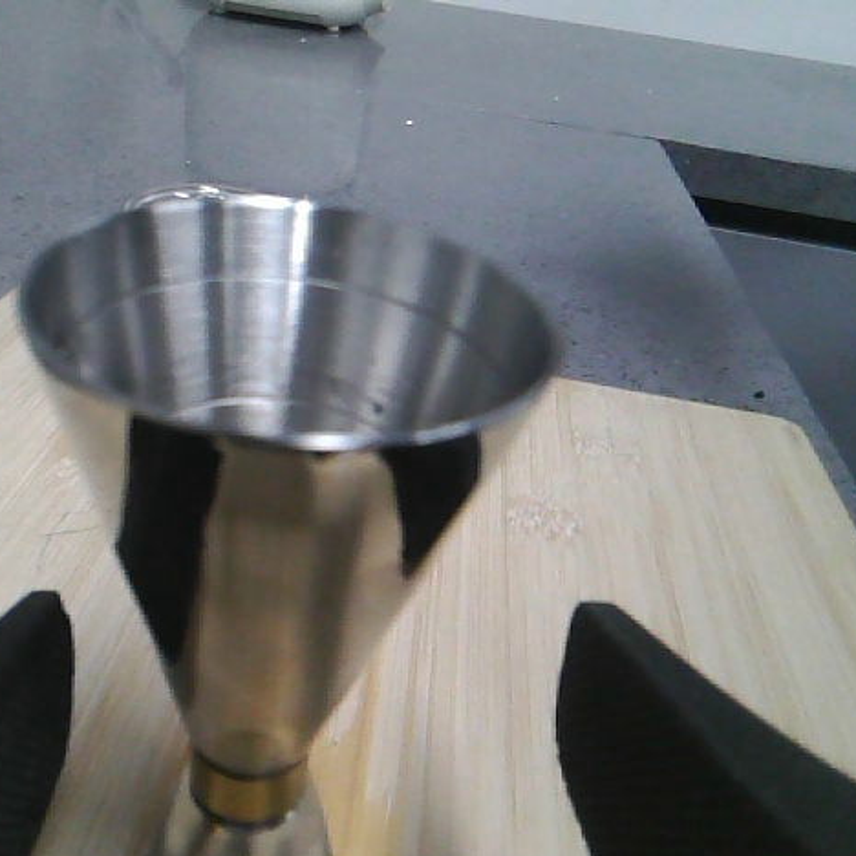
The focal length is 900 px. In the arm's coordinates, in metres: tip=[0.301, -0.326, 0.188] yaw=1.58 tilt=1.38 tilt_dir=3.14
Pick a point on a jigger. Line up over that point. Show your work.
Jigger: pixel (293, 379)
Where the gripper would land: (305, 798)
Error right in the image ≈ -0.006 m
Error up in the image ≈ 0.011 m
Image right, in the arm's axes = (cos(yaw), sin(yaw)) = (cos(1.58), sin(1.58)) = (-0.009, 1.000)
Image up, in the arm's axes = (-sin(yaw), cos(yaw)) = (-1.000, -0.009)
Move = error right × image right + error up × image up = -0.006 × (-0.009, 1.000) + 0.011 × (-1.000, -0.009) = (-0.011, -0.006) m
New position = tip + move = (0.301, -0.326) + (-0.011, -0.006) = (0.290, -0.332) m
Distance to move = √((-0.011)² + (-0.006)²) = 0.013 m
Lined up to begin with (within 0.02 m)? 0.013 < 0.02, so yes
